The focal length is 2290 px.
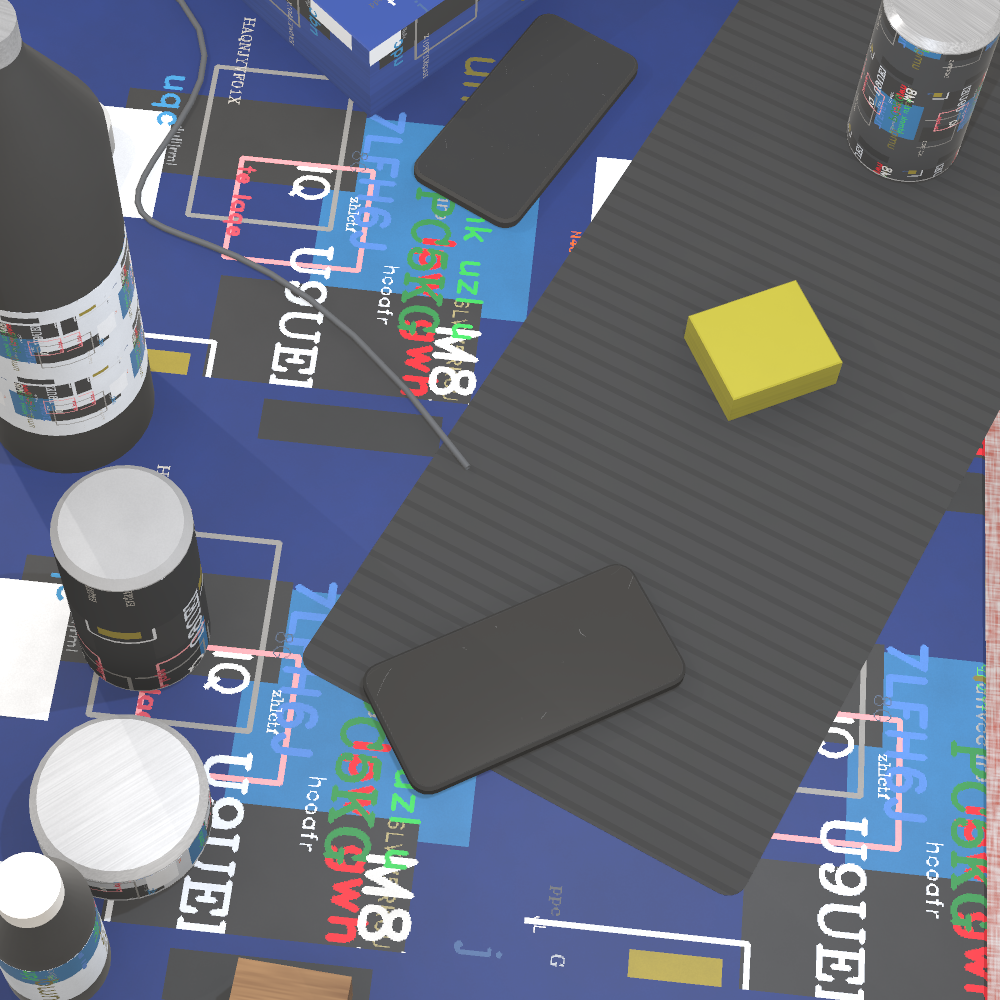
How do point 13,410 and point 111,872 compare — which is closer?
point 111,872

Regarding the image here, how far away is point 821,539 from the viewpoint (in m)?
1.208

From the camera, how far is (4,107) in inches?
38.45

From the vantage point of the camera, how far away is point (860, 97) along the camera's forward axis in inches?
50.88

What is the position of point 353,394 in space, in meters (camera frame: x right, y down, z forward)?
(-0.079, -0.057, 1.238)

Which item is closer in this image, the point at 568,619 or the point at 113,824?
the point at 113,824

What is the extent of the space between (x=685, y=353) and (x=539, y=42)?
223mm

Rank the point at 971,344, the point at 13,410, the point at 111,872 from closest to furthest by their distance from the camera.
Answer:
the point at 111,872 → the point at 13,410 → the point at 971,344

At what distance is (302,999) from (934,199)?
0.589 m

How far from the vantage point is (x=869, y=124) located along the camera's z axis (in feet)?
4.240

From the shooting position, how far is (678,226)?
4.263ft

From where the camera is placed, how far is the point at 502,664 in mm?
1157

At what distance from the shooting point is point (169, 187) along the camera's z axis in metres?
1.298

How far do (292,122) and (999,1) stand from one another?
40.2 cm

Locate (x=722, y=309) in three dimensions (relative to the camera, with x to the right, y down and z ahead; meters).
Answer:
(0.121, -0.104, 1.246)

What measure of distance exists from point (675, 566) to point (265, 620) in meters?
0.215

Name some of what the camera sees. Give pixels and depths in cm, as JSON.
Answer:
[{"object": "box", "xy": [762, 350], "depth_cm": 123.4}]

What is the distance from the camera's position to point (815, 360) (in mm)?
1233
